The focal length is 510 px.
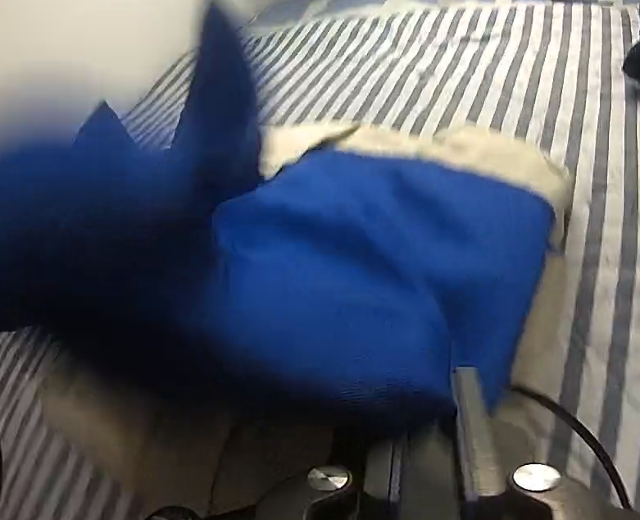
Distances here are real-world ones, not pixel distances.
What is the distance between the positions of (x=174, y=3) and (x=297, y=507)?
30.35 inches

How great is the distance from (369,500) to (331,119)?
0.428 m

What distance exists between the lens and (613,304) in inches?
9.42

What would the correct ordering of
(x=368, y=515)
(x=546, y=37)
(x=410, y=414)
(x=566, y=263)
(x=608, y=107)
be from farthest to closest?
(x=546, y=37), (x=608, y=107), (x=566, y=263), (x=410, y=414), (x=368, y=515)

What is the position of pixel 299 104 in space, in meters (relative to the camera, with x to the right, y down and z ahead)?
(-0.025, -0.161, 0.512)

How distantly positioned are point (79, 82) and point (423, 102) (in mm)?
440

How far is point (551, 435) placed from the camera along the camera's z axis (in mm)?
210

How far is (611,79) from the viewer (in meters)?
0.364

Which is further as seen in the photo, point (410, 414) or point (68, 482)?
point (68, 482)

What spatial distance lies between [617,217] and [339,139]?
0.632 ft

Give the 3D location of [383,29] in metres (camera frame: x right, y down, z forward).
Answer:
(0.070, -0.281, 0.572)

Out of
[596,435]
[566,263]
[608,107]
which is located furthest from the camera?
[608,107]

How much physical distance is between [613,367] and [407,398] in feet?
0.575

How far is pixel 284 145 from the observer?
0.359 m

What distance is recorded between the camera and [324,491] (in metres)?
0.076

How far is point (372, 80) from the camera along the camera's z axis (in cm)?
49.3

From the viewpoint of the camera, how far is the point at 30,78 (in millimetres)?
516

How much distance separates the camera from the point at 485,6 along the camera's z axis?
1.786 ft

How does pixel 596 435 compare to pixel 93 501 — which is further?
pixel 93 501

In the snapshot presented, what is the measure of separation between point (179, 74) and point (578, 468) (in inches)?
26.79

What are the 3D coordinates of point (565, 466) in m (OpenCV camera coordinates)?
(0.108, 0.096, 0.197)

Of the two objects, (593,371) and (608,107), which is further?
(608,107)

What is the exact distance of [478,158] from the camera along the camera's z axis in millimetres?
265
